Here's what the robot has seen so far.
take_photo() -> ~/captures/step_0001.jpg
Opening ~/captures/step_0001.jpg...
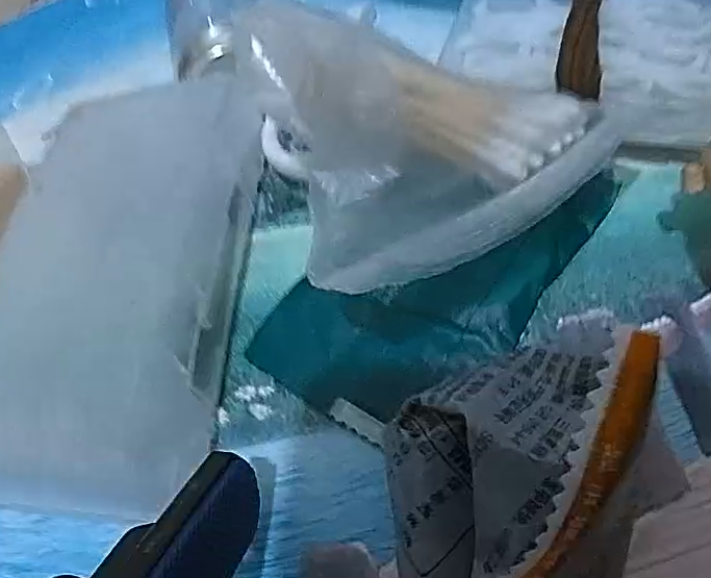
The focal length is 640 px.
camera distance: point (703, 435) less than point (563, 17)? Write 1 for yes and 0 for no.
1
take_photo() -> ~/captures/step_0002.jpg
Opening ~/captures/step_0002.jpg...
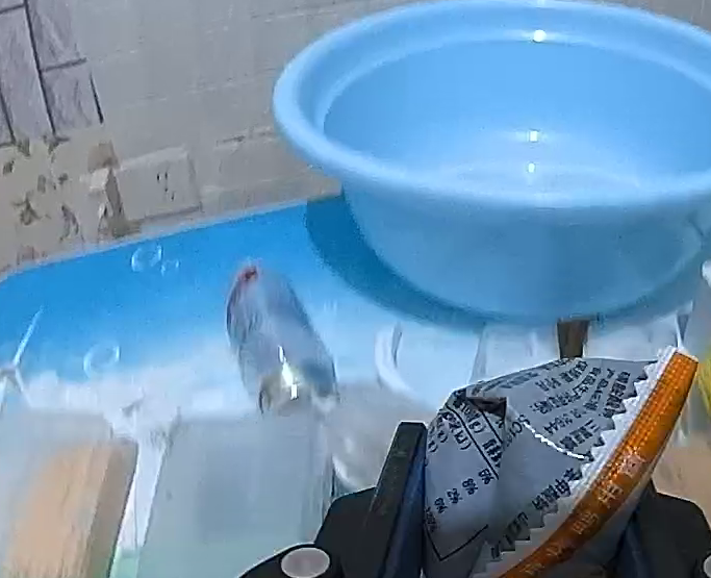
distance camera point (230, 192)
0.911 metres
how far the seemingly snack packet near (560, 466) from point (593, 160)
0.338 metres
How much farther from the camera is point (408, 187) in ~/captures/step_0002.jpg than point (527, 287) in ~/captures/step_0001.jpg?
0.074 metres
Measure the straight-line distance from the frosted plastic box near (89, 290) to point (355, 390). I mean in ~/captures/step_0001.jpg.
0.061 metres
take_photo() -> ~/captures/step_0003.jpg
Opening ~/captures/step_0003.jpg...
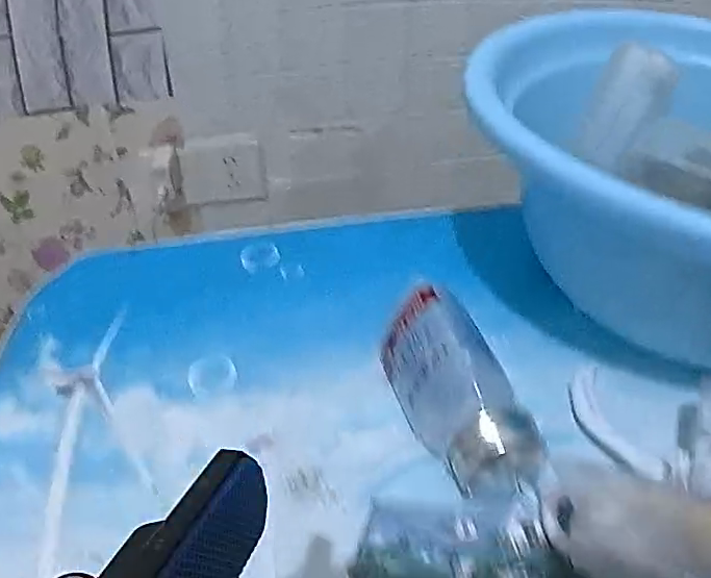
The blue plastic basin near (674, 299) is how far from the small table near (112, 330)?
0.247 metres
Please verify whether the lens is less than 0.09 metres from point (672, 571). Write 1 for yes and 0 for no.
0
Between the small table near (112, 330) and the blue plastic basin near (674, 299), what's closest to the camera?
the blue plastic basin
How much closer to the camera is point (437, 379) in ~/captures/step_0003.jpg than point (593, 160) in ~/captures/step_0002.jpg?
0.167 metres
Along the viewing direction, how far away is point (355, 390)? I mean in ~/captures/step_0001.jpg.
0.135 metres
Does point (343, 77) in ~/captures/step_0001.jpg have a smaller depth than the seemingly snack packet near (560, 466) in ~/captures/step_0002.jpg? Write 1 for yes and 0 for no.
0
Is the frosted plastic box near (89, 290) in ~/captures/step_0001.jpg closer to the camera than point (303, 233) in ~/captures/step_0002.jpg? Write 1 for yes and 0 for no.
1
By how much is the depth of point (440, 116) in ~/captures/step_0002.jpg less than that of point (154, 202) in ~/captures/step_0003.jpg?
0.463 metres
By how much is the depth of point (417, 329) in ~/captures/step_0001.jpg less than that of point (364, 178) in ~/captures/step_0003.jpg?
0.728 metres
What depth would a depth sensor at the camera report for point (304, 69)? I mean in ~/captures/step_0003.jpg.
0.756 metres
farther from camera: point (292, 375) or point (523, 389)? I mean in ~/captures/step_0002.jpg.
point (292, 375)
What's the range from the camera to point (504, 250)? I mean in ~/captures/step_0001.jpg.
0.142 metres
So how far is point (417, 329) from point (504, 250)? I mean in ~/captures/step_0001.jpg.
0.027 metres
